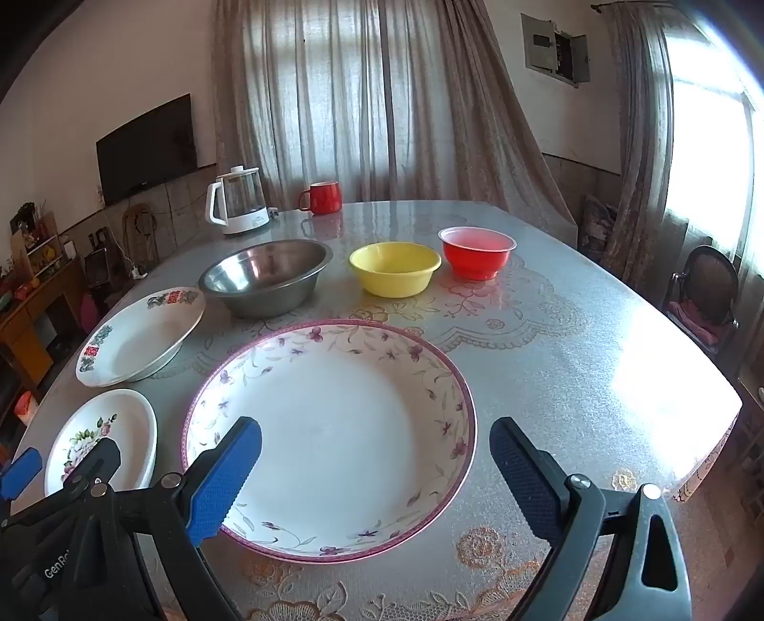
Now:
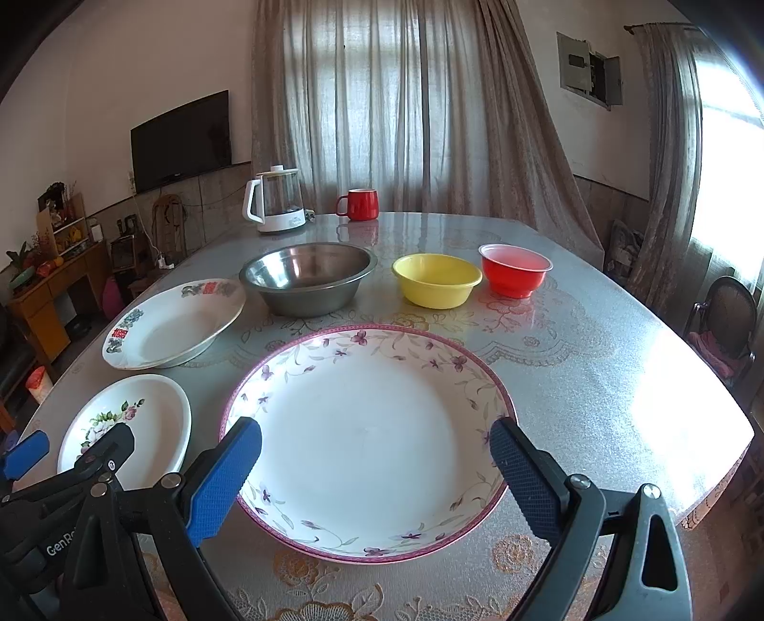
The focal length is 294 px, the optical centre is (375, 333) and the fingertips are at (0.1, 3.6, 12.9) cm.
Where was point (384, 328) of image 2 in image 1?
[340, 322]
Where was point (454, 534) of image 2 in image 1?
[410, 530]
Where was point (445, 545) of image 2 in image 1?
[402, 541]
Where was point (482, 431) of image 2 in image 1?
[441, 421]
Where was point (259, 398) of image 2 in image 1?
[219, 403]
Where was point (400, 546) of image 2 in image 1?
[357, 544]
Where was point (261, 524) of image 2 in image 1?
[221, 527]
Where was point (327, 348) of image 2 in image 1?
[283, 348]
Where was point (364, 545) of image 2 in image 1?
[321, 544]
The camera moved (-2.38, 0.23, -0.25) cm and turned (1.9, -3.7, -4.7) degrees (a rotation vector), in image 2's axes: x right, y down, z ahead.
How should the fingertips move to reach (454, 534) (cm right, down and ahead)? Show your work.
In image 1: (410, 530)
Lens distortion: too large to triangulate
Depth ≈ 11.6 cm
Right of the camera ≈ 3.9 cm
Down from the camera ≈ 9.9 cm
From the fingertips = (right, down, depth) − fingertips = (3.9, 9.9, 11.6) − (0.1, 3.6, 12.9) = (3.8, 6.3, -1.3) cm
Is that point where the fingertips would close? no
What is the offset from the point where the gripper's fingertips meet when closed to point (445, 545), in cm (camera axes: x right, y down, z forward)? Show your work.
In image 1: (402, 541)
Lens distortion: too large to triangulate
Depth ≈ 10.9 cm
Right of the camera ≈ 3.3 cm
Down from the camera ≈ 10.0 cm
From the fingertips = (right, down, depth) − fingertips = (3.3, 10.0, 10.9) − (0.1, 3.6, 12.9) = (3.2, 6.4, -2.0) cm
Is that point where the fingertips would close? no
